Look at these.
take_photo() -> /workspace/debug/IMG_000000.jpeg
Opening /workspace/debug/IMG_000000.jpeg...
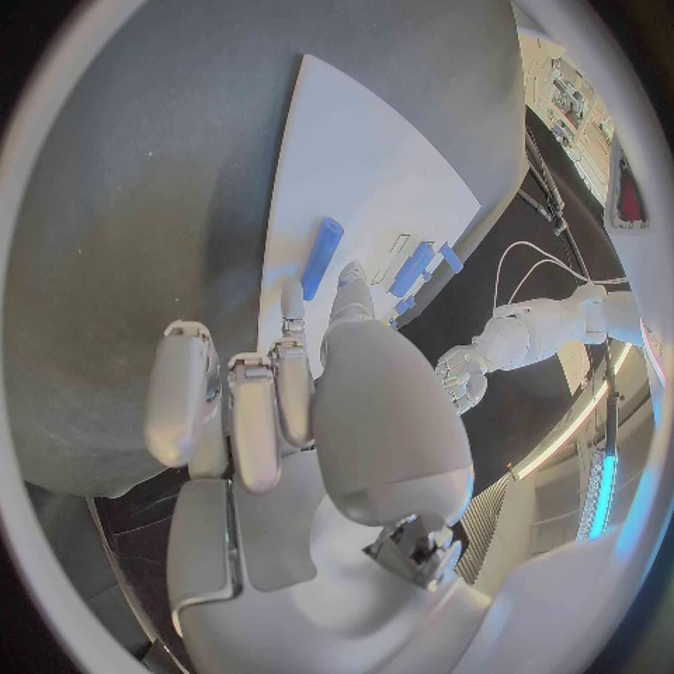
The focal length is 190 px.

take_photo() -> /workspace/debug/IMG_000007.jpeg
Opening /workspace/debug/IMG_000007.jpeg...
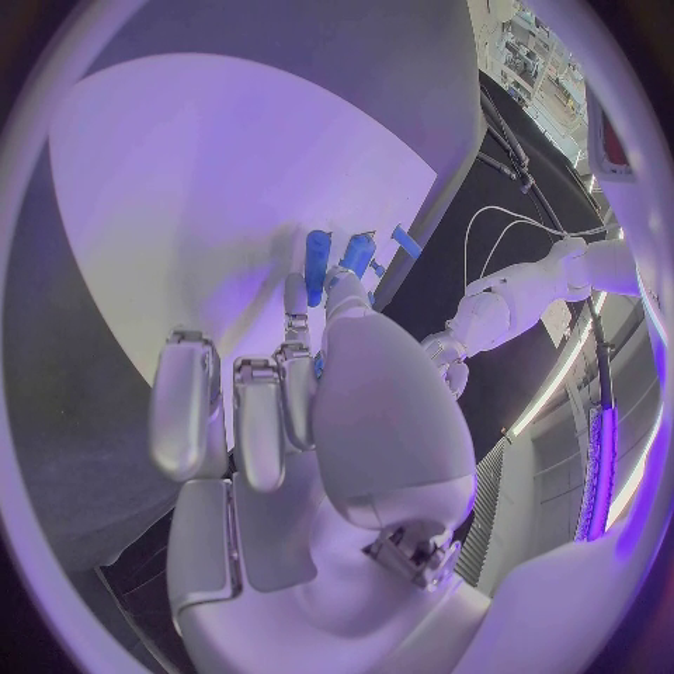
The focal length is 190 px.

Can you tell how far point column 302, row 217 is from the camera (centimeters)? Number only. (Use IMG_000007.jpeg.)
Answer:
10.4
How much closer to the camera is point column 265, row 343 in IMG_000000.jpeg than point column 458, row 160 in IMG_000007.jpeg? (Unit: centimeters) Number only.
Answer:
10.6
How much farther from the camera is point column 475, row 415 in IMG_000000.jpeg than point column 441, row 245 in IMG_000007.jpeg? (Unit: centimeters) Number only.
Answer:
26.2
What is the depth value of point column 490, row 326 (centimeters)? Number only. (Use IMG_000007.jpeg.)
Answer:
27.7
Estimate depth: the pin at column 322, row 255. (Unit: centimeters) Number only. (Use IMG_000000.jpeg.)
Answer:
11.0
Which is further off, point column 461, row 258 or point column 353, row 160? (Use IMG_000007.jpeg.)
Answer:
point column 461, row 258
